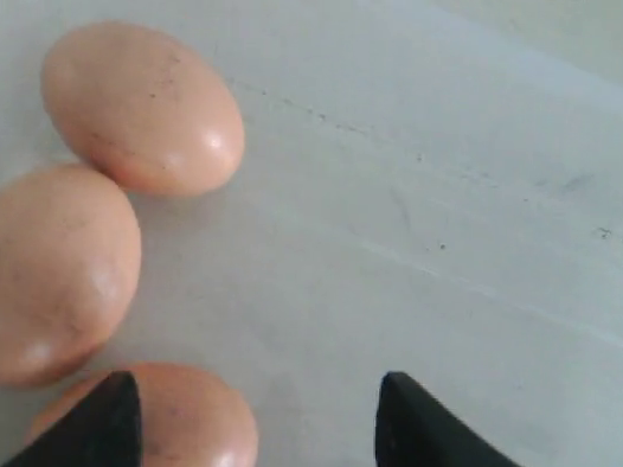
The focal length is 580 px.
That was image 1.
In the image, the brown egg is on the left.
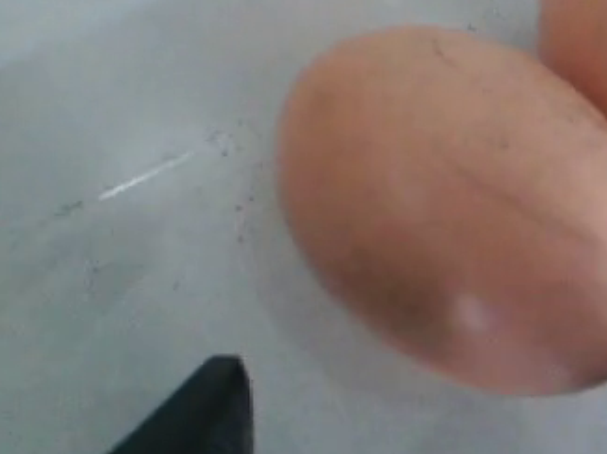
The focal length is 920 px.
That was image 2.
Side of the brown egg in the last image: right.
